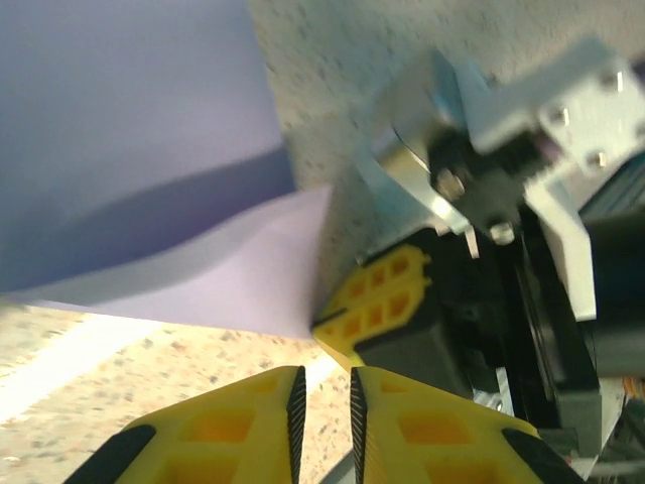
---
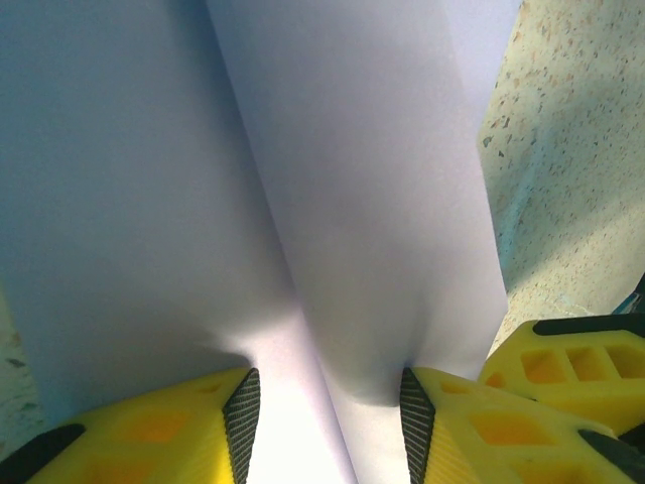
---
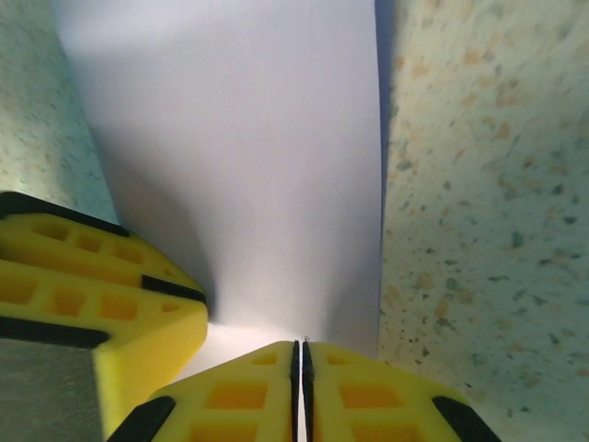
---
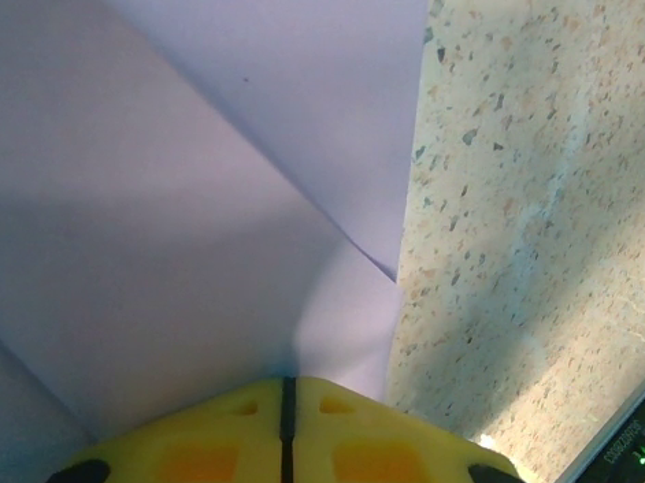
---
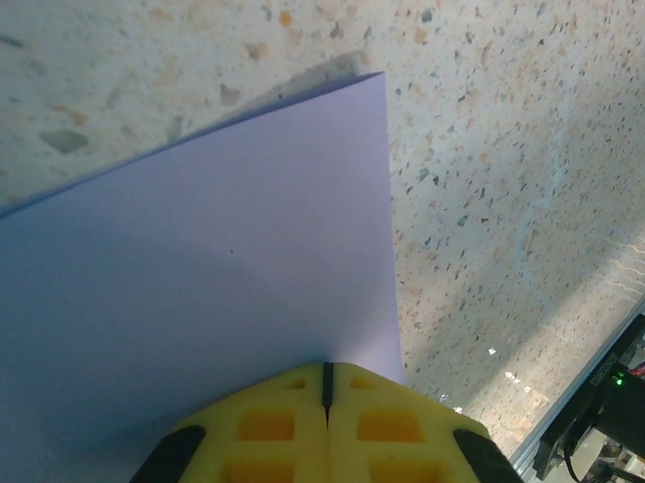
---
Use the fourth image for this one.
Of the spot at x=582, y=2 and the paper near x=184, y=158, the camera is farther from the spot at x=582, y=2.
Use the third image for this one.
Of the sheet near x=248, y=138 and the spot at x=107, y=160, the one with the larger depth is the spot at x=107, y=160.
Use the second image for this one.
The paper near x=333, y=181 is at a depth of 2.6 inches.
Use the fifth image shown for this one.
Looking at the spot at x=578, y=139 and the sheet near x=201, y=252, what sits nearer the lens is the sheet near x=201, y=252.
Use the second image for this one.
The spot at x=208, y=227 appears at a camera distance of 2.7 inches.
